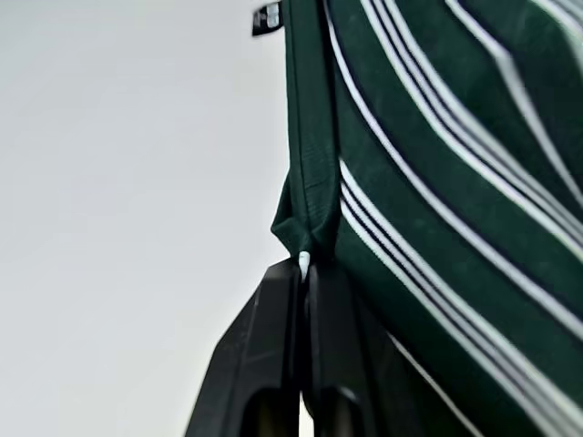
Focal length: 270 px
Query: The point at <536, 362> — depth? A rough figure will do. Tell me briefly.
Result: The point at <536, 362> sits 9 centimetres from the camera.
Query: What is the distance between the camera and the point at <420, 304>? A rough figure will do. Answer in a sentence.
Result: Seen from the camera, the point at <420, 304> lies at a depth of 9 centimetres.
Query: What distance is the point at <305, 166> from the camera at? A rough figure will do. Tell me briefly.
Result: The camera depth at the point at <305, 166> is 10 centimetres.
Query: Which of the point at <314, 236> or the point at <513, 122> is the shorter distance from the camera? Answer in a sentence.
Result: Between the point at <314, 236> and the point at <513, 122>, the one more in the foreground is the point at <314, 236>.
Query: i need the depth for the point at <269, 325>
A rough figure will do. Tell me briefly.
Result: The depth of the point at <269, 325> is 6 centimetres.
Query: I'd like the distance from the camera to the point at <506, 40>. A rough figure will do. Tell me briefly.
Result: The point at <506, 40> is at a depth of 12 centimetres.
